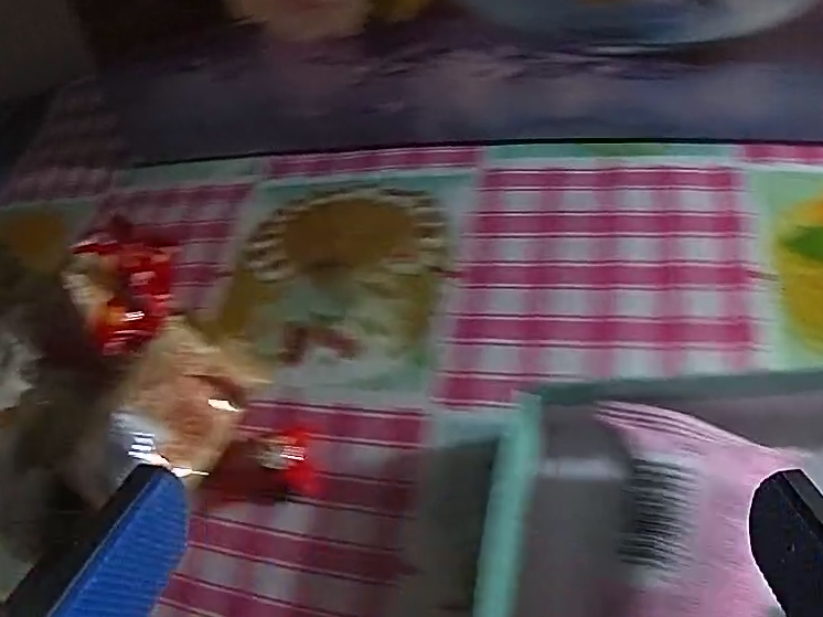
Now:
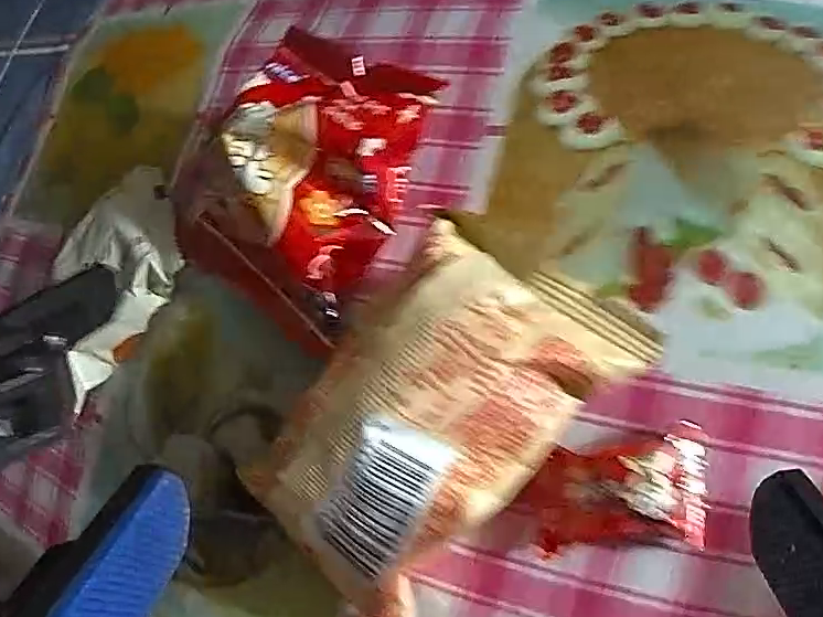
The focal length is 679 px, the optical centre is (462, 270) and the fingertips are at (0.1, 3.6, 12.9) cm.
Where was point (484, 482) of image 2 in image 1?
[185, 457]
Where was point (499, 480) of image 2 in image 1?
[194, 456]
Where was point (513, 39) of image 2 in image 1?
[241, 219]
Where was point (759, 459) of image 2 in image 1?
[352, 445]
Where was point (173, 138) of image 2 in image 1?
[42, 287]
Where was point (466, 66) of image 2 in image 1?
[213, 237]
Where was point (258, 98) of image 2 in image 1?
[88, 250]
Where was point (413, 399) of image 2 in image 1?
[139, 397]
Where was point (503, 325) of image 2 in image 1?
[190, 359]
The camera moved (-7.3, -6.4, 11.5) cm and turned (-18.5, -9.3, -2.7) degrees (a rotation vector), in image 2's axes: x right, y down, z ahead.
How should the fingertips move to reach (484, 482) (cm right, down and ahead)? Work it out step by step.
Match in image 1: (185, 457)
Lens distortion: large, but it mostly cancels out here
Without the rotation = (185, 457) rotated by (18.5, 9.3, 2.7) degrees = (311, 220)
Shift in y = 220 − 482 = -262 px
Pixels from centre = 220 − 270 = -50 px
Depth = (focal length × move down − pixels from centre × move ahead) ÷ shift = (679 × (-6.4) − (-50) × 11.5) ÷ (-262) = (-4345.6 − (-575)) ÷ (-262) = -3770.6 ÷ (-262) = 14.4 cm
Right of the camera ≈ 0.5 cm
Down from the camera ≈ 4.7 cm
Offset = (right, down, depth) − fingertips = (0.5, 4.7, 14.4) − (0.1, 3.6, 12.9) = (0.4, 1.1, 1.5) cm
Between the fingers? maybe
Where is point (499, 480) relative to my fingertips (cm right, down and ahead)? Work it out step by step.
Match in image 1: (194, 456)
Lens distortion: large, but it mostly cancels out here
Without the rotation = (194, 456) rotated by (18.5, 9.3, 2.7) degrees = (319, 219)
Shift in y = 219 − 480 = -261 px
Pixels from centre = 219 − 270 = -51 px
Depth = (focal length × move down − pixels from centre × move ahead) ÷ shift = (679 × (-6.4) − (-51) × 11.5) ÷ (-261) = (-4345.6 − (-586.5)) ÷ (-261) = -3759.1 ÷ (-261) = 14.4 cm
Right of the camera = (x − centre x) × depth ÷ focal length = (499 − 462) × 14.4 ÷ 679 = 0.8 cm
Down from the camera = (y − centre y) × depth ÷ focal length = (480 − 270) × 14.4 ÷ 679 = 4.5 cm
Offset = (right, down, depth) − fingertips = (0.8, 4.5, 14.4) − (0.1, 3.6, 12.9) = (0.7, 0.9, 1.5) cm
Between the fingers? maybe
